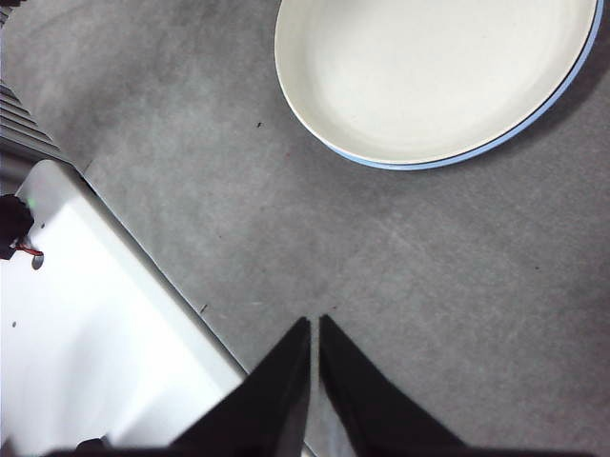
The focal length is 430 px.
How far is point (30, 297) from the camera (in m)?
0.443
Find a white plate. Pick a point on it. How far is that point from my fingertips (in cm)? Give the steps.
Where the fingertips would meet: pixel (316, 330), depth ≈ 12.3 cm
White plate: pixel (407, 85), depth ≈ 29.9 cm
Forward = object depth - fingertip depth = 29.9 - 12.3 = 17.6 cm
Right of the fingertips ≈ 6.5 cm
Down from the fingertips ≈ -12.8 cm
Distance = √(forward² + right² + down²) = √(17.6² + 6.5² + (-12.8)²) = 22.7 cm
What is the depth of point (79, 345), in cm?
39.6
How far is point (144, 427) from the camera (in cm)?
34.4
